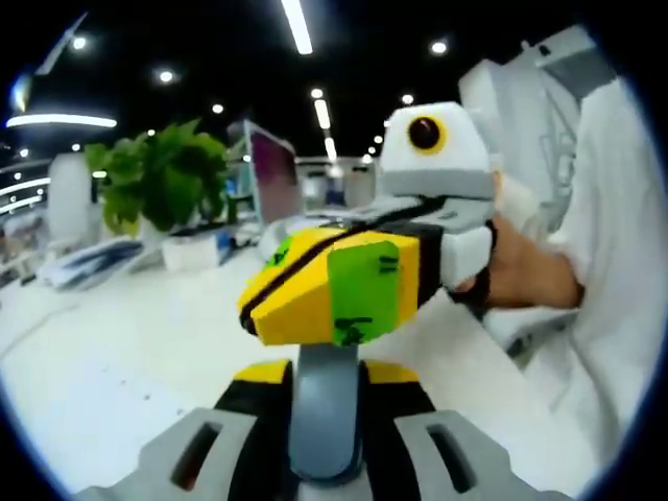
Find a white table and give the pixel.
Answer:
[115, 356]

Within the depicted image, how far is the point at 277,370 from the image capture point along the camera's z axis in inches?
3.55

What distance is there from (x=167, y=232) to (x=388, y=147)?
0.38m

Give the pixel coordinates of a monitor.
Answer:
[269, 171]

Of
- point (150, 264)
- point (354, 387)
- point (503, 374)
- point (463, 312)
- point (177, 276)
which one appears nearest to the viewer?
point (354, 387)

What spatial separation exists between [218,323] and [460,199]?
204 millimetres

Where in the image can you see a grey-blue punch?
(327, 418)

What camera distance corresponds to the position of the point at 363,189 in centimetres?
571.6

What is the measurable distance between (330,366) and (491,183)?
4.91 inches

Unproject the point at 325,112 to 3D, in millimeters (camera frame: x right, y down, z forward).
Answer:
(-204, -2953, 3818)

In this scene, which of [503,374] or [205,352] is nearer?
[503,374]

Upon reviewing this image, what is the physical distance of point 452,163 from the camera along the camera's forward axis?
106 millimetres

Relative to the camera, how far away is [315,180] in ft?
17.96

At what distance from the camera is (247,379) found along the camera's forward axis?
8.1 centimetres

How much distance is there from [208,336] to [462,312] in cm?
22.7

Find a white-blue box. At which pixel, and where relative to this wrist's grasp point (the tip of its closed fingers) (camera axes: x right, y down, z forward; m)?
(198, 248), offset (-0.200, -0.064, 0.163)

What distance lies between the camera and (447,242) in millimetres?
77

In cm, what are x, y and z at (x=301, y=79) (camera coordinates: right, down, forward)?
(-54.0, -282.5, 267.0)

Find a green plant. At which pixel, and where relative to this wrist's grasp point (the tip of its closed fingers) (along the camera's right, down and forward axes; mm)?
[163,183], offset (-254, -162, 121)

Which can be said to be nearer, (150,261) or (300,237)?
(300,237)

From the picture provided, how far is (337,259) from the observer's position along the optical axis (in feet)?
0.18

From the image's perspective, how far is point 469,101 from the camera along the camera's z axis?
184.7cm
